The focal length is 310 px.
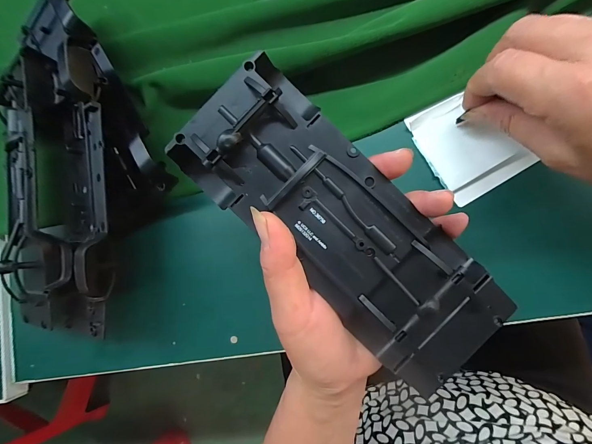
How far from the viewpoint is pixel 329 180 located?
0.525ft

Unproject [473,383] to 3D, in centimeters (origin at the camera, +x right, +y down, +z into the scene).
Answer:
(17.4, 15.9, 30.4)

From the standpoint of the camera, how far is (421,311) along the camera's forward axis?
0.495 ft

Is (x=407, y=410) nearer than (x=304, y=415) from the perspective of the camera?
No

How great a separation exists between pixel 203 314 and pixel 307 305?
0.455 ft

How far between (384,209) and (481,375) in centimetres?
27.0

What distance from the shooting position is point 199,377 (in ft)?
3.315

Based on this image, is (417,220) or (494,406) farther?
(494,406)

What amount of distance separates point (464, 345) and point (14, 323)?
342 millimetres

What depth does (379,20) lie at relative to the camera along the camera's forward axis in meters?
0.200

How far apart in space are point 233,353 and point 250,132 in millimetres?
187

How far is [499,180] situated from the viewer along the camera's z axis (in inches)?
8.17

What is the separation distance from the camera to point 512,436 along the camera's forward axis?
0.248 m

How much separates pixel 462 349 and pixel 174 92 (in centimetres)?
25.7

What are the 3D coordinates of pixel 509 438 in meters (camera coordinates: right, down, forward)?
(0.171, 0.173, 0.247)

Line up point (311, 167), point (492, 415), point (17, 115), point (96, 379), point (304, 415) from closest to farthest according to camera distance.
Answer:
point (311, 167)
point (304, 415)
point (17, 115)
point (492, 415)
point (96, 379)

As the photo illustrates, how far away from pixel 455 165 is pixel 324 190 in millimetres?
108

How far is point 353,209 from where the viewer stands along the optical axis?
16.1 centimetres

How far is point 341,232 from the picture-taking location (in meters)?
0.163

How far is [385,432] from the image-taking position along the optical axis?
29.2 cm

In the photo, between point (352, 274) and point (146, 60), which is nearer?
point (352, 274)

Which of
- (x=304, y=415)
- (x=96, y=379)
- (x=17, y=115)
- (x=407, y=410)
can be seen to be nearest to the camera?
(x=304, y=415)

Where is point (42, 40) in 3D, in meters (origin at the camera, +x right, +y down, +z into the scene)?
(-0.206, -0.148, 0.252)
